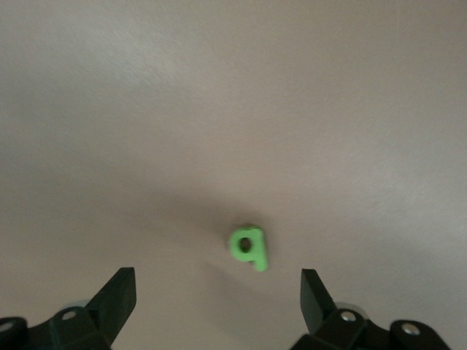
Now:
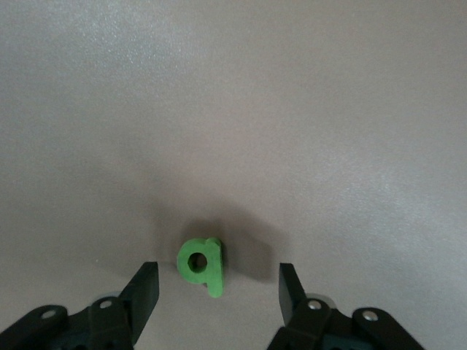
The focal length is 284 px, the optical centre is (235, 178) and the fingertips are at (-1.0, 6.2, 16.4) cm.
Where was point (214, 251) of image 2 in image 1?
[258, 235]
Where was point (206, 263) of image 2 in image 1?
[252, 245]
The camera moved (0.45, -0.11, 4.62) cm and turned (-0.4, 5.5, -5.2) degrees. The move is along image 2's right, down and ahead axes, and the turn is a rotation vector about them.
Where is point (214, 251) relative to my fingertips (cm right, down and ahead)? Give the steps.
Same point in image 1: (258, 235)
Lens distortion: small
With the camera's turn undone = (258, 235) rotated by (0.4, -5.5, 5.2) degrees = (226, 233)
Parallax in y = 233 - 251 = -18 px
Pixels from centre = 233 - 178 = 55 px
Depth = (focal length * move down - pixels from centre * move ahead) / parallax = (284 * (-0.11) - 55 * 4.62) / (-18) = (-31.24 - 254.1) / (-18) = -285.34 / (-18) = 15.9 cm
Right of the camera = (x - centre x) * depth / focal length = (214 - 235) * 15.9 / 284 = -1.2 cm
Down from the camera = (y - centre y) * depth / focal length = (251 - 178) * 15.9 / 284 = 4.1 cm
From the fingertips = (right, down, depth) - fingertips = (-1.2, 4.1, 15.9) - (-1.0, 6.2, 16.4) = (-0.2, -2.1, -0.5) cm
Between the fingers? no
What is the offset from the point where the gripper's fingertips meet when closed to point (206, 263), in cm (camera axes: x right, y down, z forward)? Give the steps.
Same point in image 1: (252, 245)
Lens distortion: small
With the camera's turn undone = (252, 245) rotated by (0.4, -5.5, 5.2) degrees = (219, 243)
Parallax in y = 243 - 263 = -20 px
Pixels from centre = 243 - 178 = 65 px
Depth = (focal length * move down - pixels from centre * move ahead) / parallax = (284 * (-0.11) - 65 * 4.62) / (-20) = (-31.24 - 300.3) / (-20) = -331.54 / (-20) = 16.6 cm
Right of the camera = (x - centre x) * depth / focal length = (206 - 235) * 16.6 / 284 = -1.7 cm
Down from the camera = (y - centre y) * depth / focal length = (263 - 178) * 16.6 / 284 = 5.0 cm
From the fingertips = (right, down, depth) - fingertips = (-1.7, 5.0, 16.6) - (-1.0, 6.2, 16.4) = (-0.7, -1.2, 0.2) cm
Between the fingers? maybe
